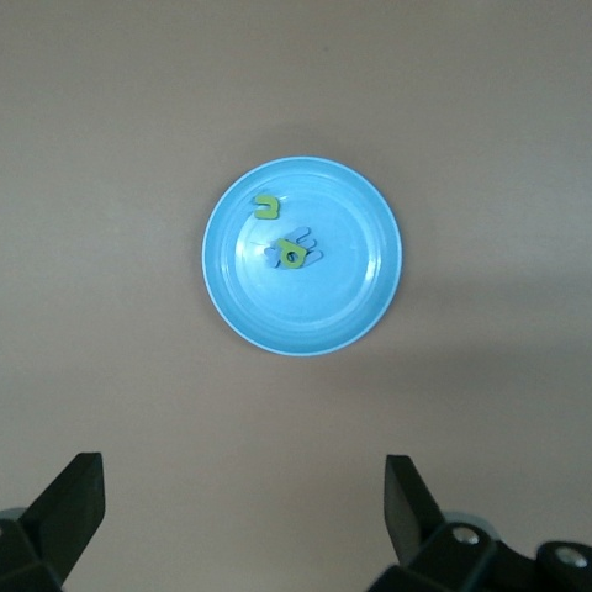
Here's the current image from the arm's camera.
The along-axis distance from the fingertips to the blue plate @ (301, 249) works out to 32.8 centimetres.
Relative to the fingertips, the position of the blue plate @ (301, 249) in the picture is higher.
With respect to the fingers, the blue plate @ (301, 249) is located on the right.
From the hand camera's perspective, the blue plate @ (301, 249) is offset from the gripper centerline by 8.6 centimetres up.
